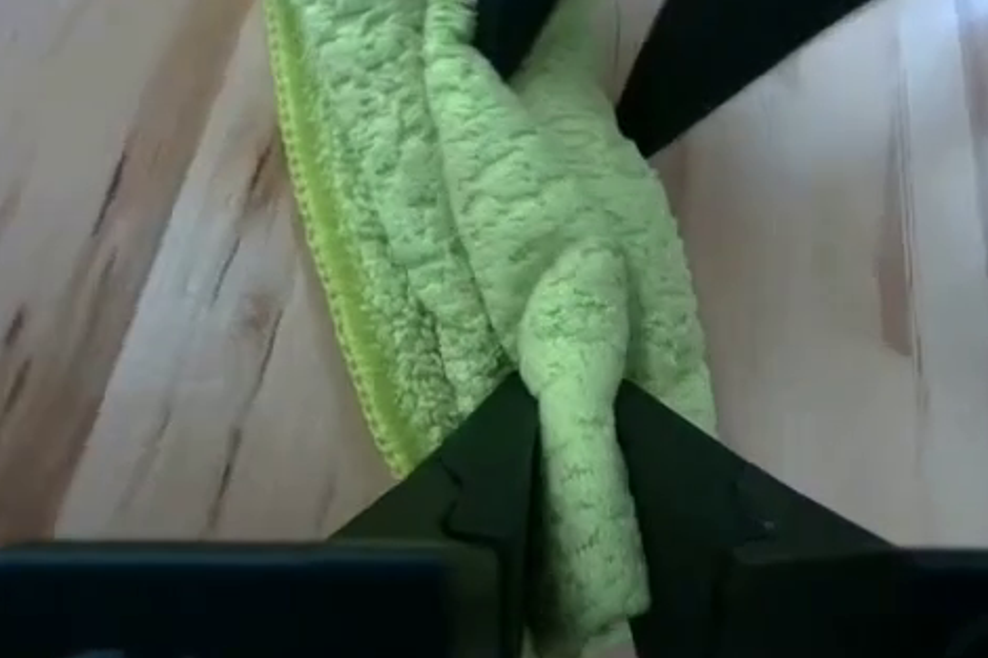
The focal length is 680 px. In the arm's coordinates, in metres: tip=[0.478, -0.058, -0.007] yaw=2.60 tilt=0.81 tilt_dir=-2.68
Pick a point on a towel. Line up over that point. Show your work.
Towel: at (577, 337)
Spot straight below the gripper: (554, 415)
Gap right in the image ≈ -0.012 m, ignoring height (the point only appears right of the landing spot because of the viewpoint)
Gap up in the image ≈ 0.007 m
Image right, in the arm's axes = (cos(yaw), sin(yaw)) = (cos(2.60), sin(2.60)) = (-0.857, 0.516)
Image up, in the arm's axes = (-sin(yaw), cos(yaw)) = (-0.516, -0.857)
Move = gap right × image right + gap up × image up = -0.012 × (-0.857, 0.516) + 0.007 × (-0.516, -0.857) = (0.007, -0.012) m
Goal = tip + move = (0.478, -0.058) + (0.007, -0.012) = (0.485, -0.070) m
Distance to move = √(0.007² + (-0.012)²) = 0.014 m
Already lined up (within 0.02 m)? 0.014 < 0.02, so yes
